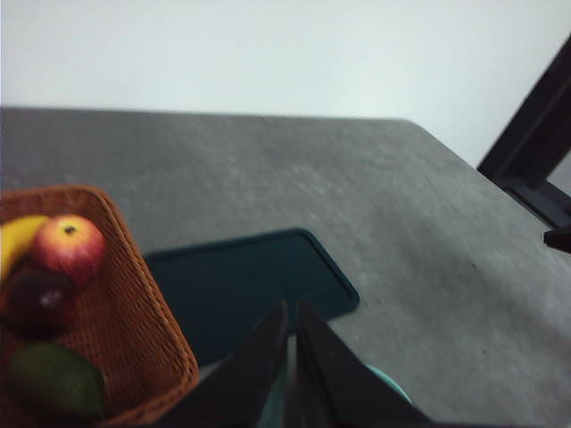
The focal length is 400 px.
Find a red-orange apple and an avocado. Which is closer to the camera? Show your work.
Red-orange apple: at (68, 249), depth ≈ 39.5 cm
Avocado: at (56, 382), depth ≈ 32.4 cm
Depths: 32.4 < 39.5
Closer to the camera: avocado
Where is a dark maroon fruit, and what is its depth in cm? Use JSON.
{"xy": [38, 302], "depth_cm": 35.6}
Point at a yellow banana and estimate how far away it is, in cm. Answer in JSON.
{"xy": [18, 239], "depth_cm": 41.3}
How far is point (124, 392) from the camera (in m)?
0.375
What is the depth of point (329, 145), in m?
0.929
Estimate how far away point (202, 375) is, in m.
0.418
